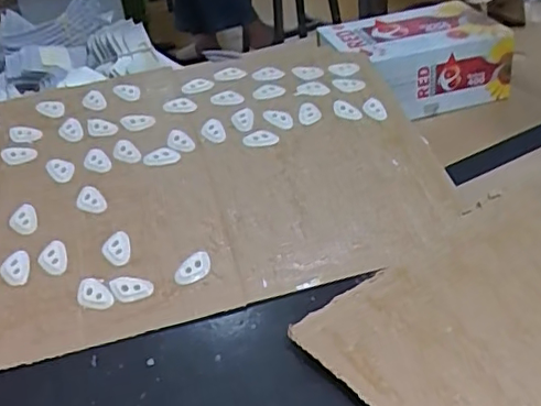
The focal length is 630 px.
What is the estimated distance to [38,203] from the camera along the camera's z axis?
1.411 ft

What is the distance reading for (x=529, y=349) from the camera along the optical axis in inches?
12.47

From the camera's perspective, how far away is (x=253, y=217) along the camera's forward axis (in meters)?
0.412

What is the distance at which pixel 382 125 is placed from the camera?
465mm

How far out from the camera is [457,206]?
1.362ft

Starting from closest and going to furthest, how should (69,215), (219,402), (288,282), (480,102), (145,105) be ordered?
(219,402) < (288,282) < (69,215) < (145,105) < (480,102)

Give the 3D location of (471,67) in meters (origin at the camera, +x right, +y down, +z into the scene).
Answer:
(0.178, -0.121, 0.556)

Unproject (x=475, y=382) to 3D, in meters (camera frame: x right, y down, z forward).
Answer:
(0.099, 0.087, 0.303)

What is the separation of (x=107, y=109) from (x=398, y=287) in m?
0.257

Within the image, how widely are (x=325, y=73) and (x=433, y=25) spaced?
14.6 cm

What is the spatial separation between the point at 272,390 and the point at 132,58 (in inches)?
13.10

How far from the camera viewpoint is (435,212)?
16.13 inches

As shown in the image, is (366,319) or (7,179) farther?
(7,179)

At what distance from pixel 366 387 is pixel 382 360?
2.0 centimetres

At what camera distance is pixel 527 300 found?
1.128ft

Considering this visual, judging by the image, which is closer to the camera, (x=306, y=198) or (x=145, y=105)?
(x=306, y=198)

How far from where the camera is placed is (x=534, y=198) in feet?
1.391

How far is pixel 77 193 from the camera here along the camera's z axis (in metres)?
0.431

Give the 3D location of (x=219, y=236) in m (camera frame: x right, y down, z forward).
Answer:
(-0.032, 0.021, 0.402)

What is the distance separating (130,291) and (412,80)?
1.017 ft

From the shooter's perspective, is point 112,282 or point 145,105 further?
point 145,105

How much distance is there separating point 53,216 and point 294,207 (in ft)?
0.521

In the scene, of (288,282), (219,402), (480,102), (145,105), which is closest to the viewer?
(219,402)
